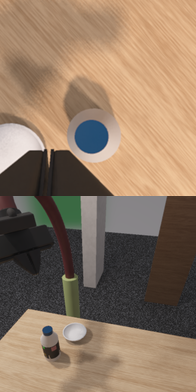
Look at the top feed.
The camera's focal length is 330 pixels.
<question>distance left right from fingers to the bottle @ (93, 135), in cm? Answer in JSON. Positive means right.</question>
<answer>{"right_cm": 2.3}</answer>
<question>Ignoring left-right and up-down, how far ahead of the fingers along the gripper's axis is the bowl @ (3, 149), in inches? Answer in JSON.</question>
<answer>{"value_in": 9.0}</answer>
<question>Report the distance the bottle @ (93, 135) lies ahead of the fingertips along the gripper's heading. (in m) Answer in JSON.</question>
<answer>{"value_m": 0.143}</answer>
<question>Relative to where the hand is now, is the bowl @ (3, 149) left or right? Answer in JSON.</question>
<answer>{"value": "left"}</answer>
